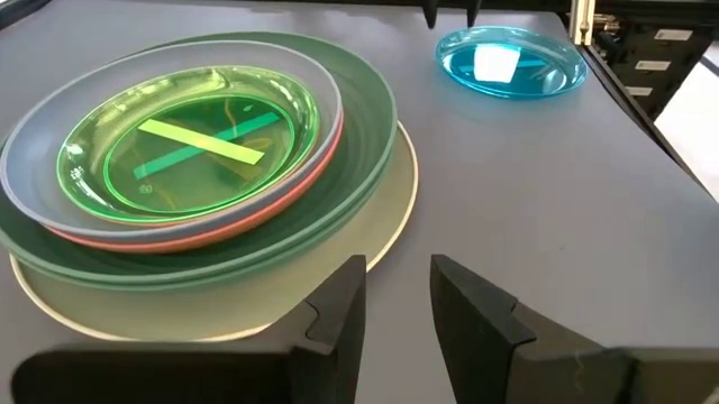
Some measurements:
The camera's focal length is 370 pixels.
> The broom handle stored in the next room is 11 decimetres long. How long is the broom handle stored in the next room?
The broom handle is 11 decimetres long.
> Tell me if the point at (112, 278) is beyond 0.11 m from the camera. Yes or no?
Yes.
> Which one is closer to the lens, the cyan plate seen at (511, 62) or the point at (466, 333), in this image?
point at (466, 333)
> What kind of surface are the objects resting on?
They are resting on a smooth, plain grey surface.
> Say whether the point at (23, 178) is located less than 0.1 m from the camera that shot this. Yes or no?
No.
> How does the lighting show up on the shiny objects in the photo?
Bright light makes glossy highlights and reflections on the translucent plates.
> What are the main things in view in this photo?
Stacked plates, a separate plate, black gripper jaws
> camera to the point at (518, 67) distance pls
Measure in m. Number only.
0.390
